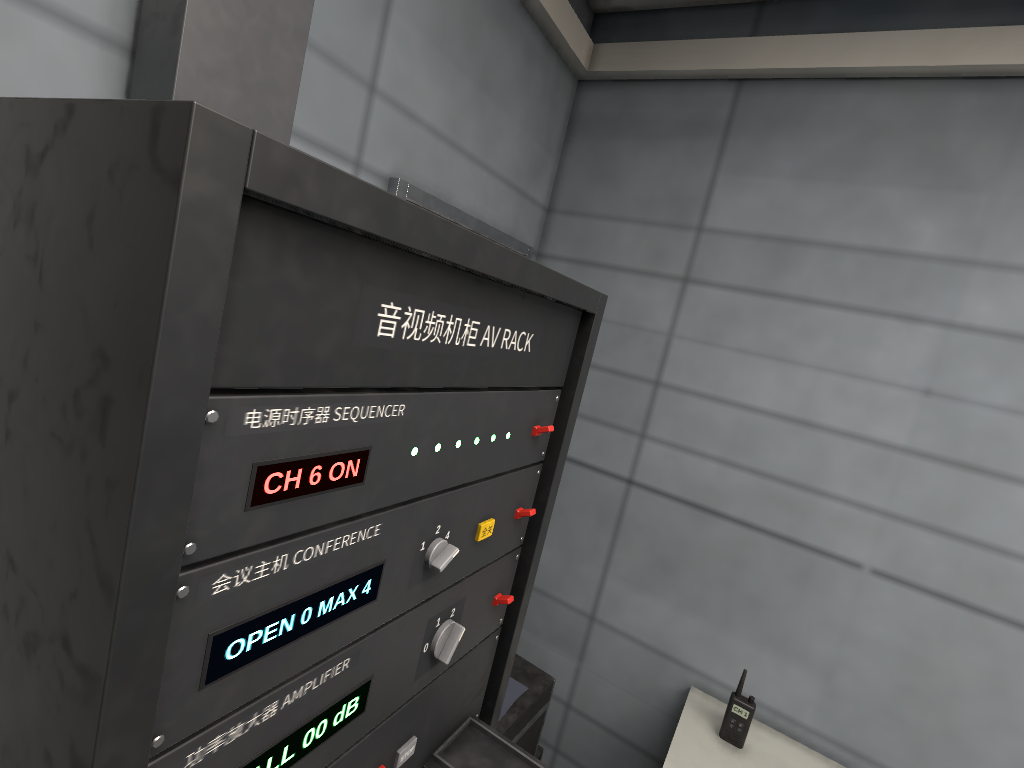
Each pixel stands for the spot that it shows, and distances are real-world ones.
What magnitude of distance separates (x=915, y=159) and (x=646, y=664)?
1483mm

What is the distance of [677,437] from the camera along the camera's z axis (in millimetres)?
1481

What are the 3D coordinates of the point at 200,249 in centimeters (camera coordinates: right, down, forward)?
(-15.0, -6.5, 25.2)

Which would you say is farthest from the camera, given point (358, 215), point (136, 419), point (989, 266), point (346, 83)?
point (989, 266)

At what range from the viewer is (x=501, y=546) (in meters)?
0.703

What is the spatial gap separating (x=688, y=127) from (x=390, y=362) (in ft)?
4.584

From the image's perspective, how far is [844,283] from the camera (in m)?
1.289

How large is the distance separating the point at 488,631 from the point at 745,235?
1.193m

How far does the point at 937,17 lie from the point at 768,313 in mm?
747

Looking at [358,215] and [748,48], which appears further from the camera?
[748,48]

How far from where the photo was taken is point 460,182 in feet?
4.194

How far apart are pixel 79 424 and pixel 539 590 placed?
5.185 feet

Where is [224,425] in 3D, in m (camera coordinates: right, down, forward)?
(-0.170, 0.025, 0.309)

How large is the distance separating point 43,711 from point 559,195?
1.624 m

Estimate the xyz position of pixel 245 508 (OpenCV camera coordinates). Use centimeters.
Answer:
(-17.2, 8.0, 33.6)

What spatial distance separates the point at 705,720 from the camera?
52.40 inches

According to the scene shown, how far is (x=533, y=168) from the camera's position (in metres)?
1.543

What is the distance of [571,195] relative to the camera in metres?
1.638

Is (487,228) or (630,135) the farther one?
(630,135)

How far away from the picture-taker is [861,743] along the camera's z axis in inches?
49.99

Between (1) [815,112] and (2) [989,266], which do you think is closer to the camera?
(2) [989,266]

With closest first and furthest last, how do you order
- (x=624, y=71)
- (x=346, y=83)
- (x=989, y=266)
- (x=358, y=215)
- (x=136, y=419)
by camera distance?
(x=136, y=419) → (x=358, y=215) → (x=346, y=83) → (x=989, y=266) → (x=624, y=71)

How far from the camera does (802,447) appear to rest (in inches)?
52.42
